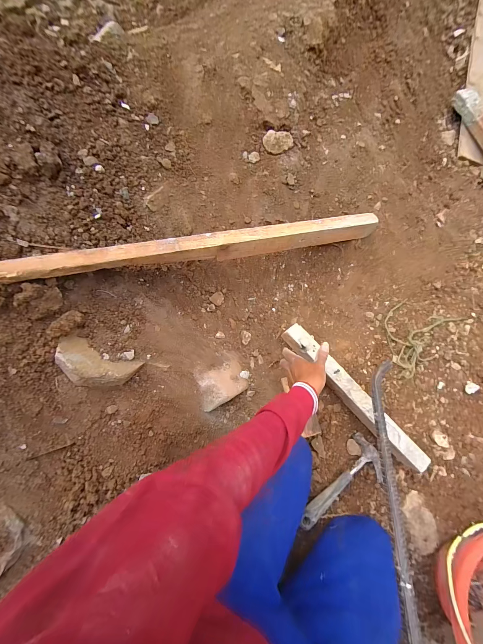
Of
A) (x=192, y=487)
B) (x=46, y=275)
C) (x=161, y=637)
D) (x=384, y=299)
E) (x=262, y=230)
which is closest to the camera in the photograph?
(x=161, y=637)

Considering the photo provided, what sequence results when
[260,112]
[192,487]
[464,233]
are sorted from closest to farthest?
[192,487] → [260,112] → [464,233]

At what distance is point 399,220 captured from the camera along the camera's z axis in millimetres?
778

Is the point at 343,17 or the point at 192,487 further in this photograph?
the point at 343,17

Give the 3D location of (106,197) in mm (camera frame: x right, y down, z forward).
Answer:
(-283, -260, 546)

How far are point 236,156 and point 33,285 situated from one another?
523 mm

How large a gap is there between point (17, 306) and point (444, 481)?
1002mm

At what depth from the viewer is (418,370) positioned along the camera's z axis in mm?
713

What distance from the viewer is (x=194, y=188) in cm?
62.5

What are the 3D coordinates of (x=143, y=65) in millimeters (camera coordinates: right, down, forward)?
(-237, -622, 632)

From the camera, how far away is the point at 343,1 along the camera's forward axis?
2.572 ft

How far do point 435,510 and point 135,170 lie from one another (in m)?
1.04

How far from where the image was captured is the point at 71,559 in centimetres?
19.5

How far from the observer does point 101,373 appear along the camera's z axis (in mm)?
483

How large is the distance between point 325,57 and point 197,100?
401mm

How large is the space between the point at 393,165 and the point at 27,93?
0.90m

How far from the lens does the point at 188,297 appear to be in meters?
0.62

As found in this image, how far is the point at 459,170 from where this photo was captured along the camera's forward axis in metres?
0.95

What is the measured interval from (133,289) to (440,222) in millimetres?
959

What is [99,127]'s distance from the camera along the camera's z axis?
22.11 inches

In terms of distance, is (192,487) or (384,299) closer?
(192,487)

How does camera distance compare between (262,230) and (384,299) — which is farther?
(384,299)

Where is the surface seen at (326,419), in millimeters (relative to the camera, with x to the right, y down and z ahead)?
(213, 245, 652)
